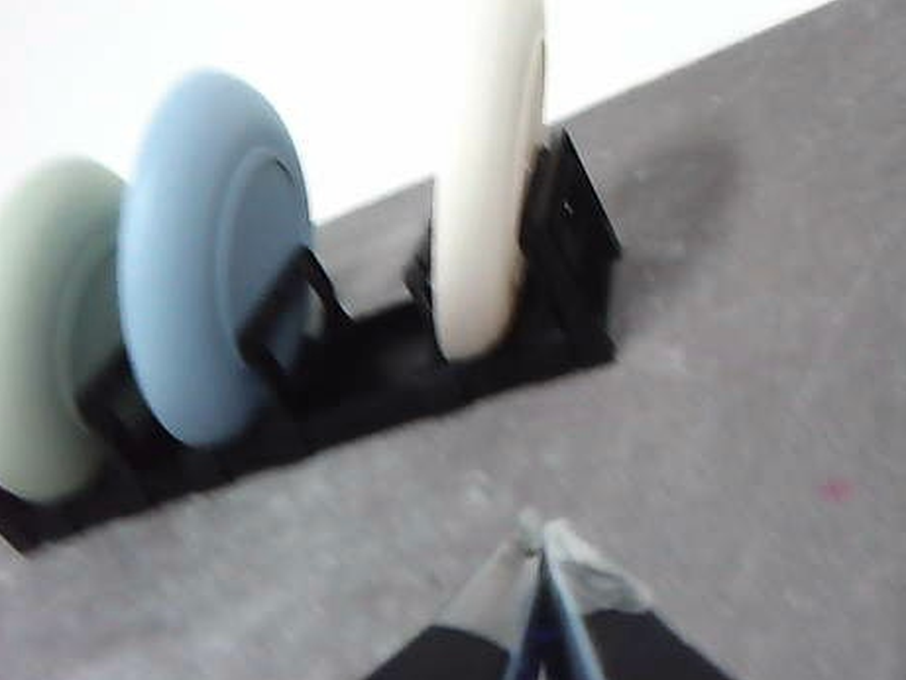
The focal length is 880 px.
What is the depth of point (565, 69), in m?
0.74
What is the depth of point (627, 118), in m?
0.69
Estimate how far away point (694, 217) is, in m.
0.51
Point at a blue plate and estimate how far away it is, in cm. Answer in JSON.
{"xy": [217, 219], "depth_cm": 41.2}
